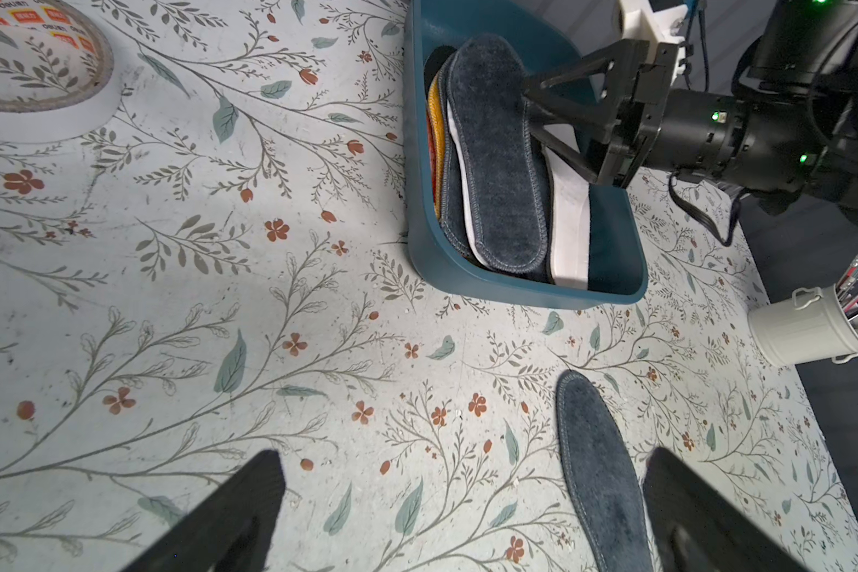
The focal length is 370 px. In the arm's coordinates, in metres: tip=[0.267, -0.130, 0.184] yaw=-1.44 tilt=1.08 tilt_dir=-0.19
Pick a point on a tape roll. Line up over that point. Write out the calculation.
Tape roll: pixel (26, 66)
Where the gripper would land: (321, 478)
Offset right in the image ≈ -0.213 m
Offset up in the image ≈ 0.205 m
Image right, in the arm's axes = (cos(yaw), sin(yaw)) = (cos(-1.44), sin(-1.44)) = (0.130, -0.991)
Image up, in the arm's axes = (-sin(yaw), cos(yaw)) = (0.991, 0.130)
Move = offset right * image right + offset up * image up = -0.213 * (0.130, -0.991) + 0.205 * (0.991, 0.130) = (0.175, 0.238) m
New position = tip + move = (0.267, -0.130) + (0.175, 0.238) = (0.442, 0.108) m
Distance to move = sqrt(0.175^2 + 0.238^2) = 0.295 m
Lined up to begin with (within 0.02 m)? 0.295 >= 0.02, so no
